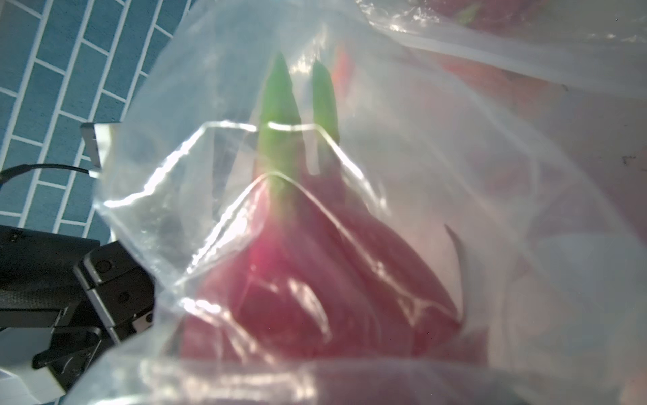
- What's the range from the camera to the spot at x=86, y=100? I need it in cm.
- ~43.8 cm
- What's the range from the camera to the spot at x=137, y=54? I need it in cm.
- ~46.8 cm
- What's the range from the camera to the spot at x=123, y=104? I need it in cm.
- ~47.6 cm
- What's the range from the camera to the spot at x=65, y=220? I need it in cm.
- ~46.3 cm
- What's the range from the camera to the spot at x=62, y=47? I need it in cm.
- ~40.2 cm
- What's the range from the camera to the spot at x=148, y=72? I need it in cm.
- ~48.6 cm
- How far does the spot at x=67, y=219 lie from the point of view of this shot? I need it in cm.
- ~46.6 cm
- What is the true 3D distance from the spot at x=148, y=72 to the spot at x=137, y=54? I need it in cm.
- ~3.1 cm
